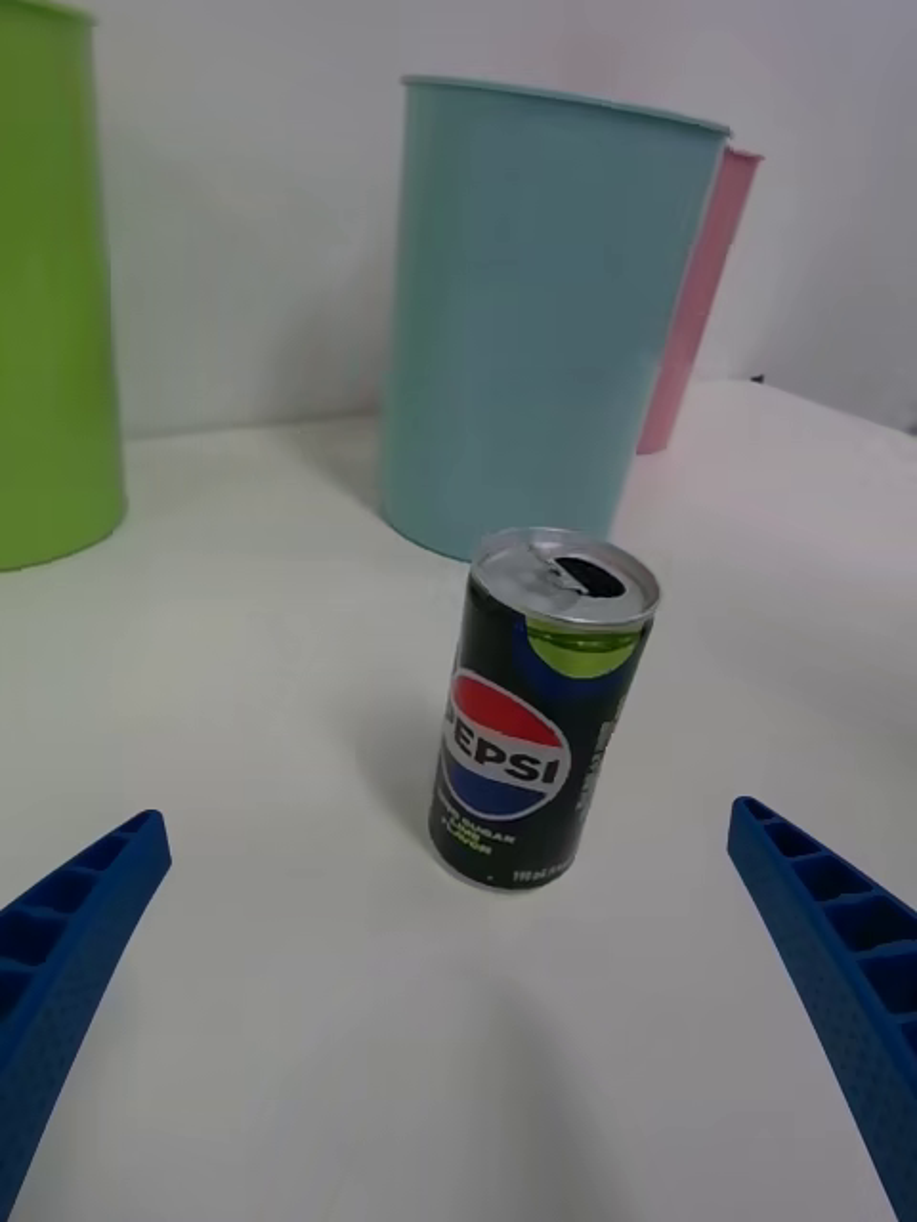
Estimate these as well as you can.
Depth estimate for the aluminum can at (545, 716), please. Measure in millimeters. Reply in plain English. In this image, the depth of the aluminum can at (545, 716) is roughly 199 millimeters.
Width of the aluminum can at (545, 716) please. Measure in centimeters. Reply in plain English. The span of the aluminum can at (545, 716) from edge to edge is 4.8 centimeters.
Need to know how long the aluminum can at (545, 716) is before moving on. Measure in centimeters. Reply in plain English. At its longest, the aluminum can at (545, 716) measures roughly 11.3 centimeters.
